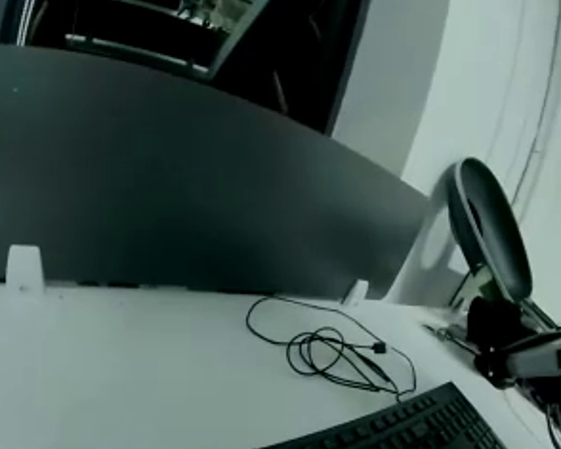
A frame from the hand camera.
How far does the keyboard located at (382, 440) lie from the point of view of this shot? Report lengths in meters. 0.204m or so.
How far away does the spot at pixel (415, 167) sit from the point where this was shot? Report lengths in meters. Roughly 0.679m.
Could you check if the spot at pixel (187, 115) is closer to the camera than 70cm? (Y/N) Y
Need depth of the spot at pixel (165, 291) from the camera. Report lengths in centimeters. Roughly 36.2cm from the viewpoint.
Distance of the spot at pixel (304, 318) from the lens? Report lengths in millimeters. That's 440mm.
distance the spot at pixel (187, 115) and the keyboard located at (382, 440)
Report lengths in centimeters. Around 36.8cm, point to point.
